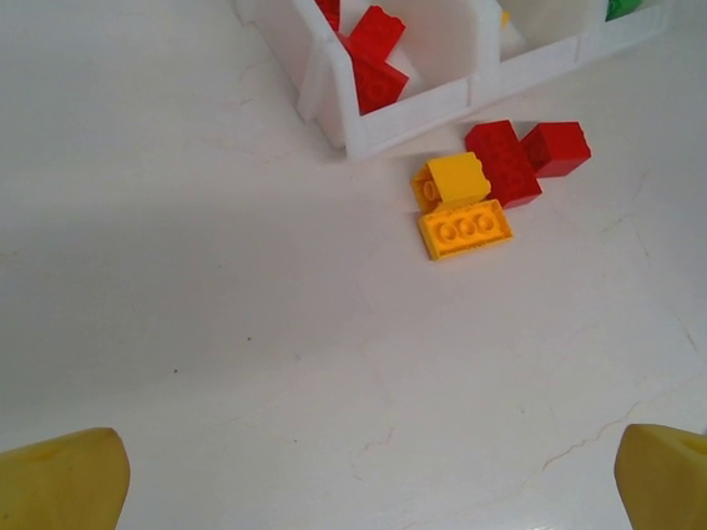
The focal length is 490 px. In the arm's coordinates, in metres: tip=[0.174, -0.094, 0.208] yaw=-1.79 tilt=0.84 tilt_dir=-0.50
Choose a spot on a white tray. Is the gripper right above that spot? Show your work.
White tray: at (412, 107)
Spot straight below the gripper: (266, 449)
Offset right in the picture ≈ 0.077 m
Offset up in the picture ≈ 0.210 m
Picture right, in the arm's axes = (cos(yaw), sin(yaw)) = (cos(-1.79), sin(-1.79)) = (-0.217, -0.976)
Picture up, in the arm's axes = (-sin(yaw), cos(yaw)) = (0.976, -0.217)
Move = offset right × picture right + offset up × picture up = 0.077 × (-0.217, -0.976) + 0.210 × (0.976, -0.217) = (0.188, -0.121) m
New position = tip + move = (0.174, -0.094) + (0.188, -0.121) = (0.362, -0.215) m
Length of the move = √(0.188² + (-0.121)²) = 0.224 m
Lined up (within 0.02 m)? 0.224 ≥ 0.02, so no
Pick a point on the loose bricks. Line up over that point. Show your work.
Loose bricks: at (505, 159)
Spot straight below the gripper: (266, 449)
Offset right in the picture ≈ 0.159 m
Offset up in the picture ≈ 0.198 m
Picture right, in the arm's axes = (cos(yaw), sin(yaw)) = (cos(-1.79), sin(-1.79)) = (-0.217, -0.976)
Picture up, in the arm's axes = (-sin(yaw), cos(yaw)) = (0.976, -0.217)
Move = offset right × picture right + offset up × picture up = 0.159 × (-0.217, -0.976) + 0.198 × (0.976, -0.217) = (0.159, -0.198) m
New position = tip + move = (0.174, -0.094) + (0.159, -0.198) = (0.333, -0.292) m
Length of the move = √(0.159² + (-0.198)²) = 0.254 m
Lined up already (within 0.02 m)? 0.254 ≥ 0.02, so no
